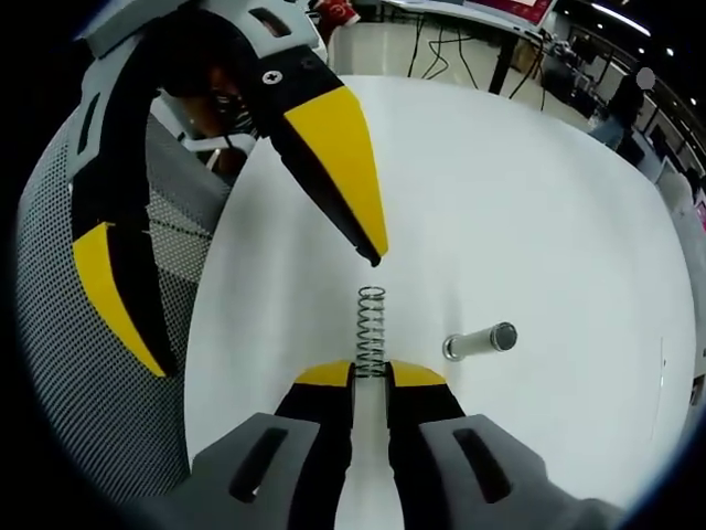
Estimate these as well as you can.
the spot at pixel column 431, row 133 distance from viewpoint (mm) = 217
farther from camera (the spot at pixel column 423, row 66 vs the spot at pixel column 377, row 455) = spot at pixel column 423, row 66
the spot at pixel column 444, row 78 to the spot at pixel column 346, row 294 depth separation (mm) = 1444
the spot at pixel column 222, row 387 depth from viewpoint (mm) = 117
